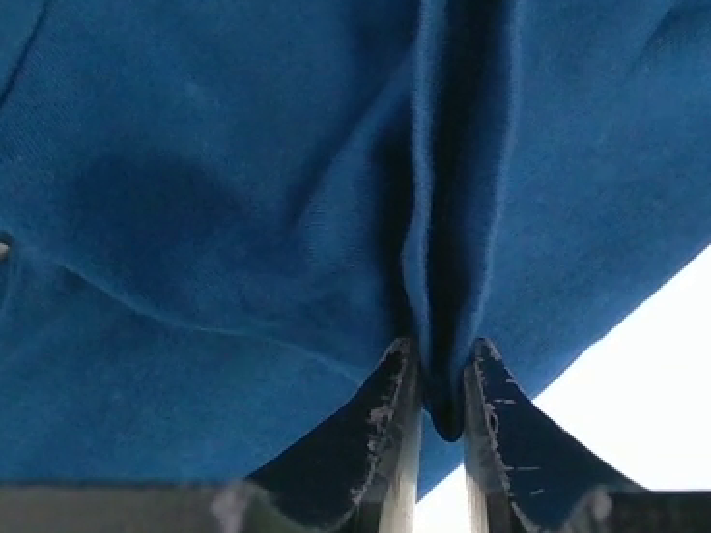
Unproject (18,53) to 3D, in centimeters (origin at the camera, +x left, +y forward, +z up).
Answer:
(5.7, 13.5, 3.7)

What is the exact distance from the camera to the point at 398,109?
14.5cm

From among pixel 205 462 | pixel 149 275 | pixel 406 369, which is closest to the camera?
pixel 406 369

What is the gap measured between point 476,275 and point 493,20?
0.050m

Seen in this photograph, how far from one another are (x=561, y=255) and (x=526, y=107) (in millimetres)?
35

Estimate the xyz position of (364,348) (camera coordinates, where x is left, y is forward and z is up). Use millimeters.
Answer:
(-2, 158, -17)

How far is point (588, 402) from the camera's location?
0.621ft

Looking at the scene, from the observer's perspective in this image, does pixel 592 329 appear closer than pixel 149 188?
No

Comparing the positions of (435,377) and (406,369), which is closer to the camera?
(406,369)

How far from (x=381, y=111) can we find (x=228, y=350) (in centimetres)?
6.0

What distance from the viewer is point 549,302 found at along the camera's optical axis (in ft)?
0.553

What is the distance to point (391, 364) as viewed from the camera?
12.8cm

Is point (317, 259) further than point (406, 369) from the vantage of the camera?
Yes

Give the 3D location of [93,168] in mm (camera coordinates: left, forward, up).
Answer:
(47, 142, 18)

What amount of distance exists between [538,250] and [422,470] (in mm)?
60

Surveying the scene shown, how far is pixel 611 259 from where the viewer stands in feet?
0.553

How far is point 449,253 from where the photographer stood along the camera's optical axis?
15.2cm

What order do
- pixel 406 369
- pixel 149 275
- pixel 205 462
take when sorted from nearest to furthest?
pixel 406 369 < pixel 149 275 < pixel 205 462

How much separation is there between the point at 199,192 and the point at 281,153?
1.7 cm

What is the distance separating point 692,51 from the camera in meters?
0.153

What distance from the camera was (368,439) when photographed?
0.311 ft

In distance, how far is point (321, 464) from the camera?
0.087 metres
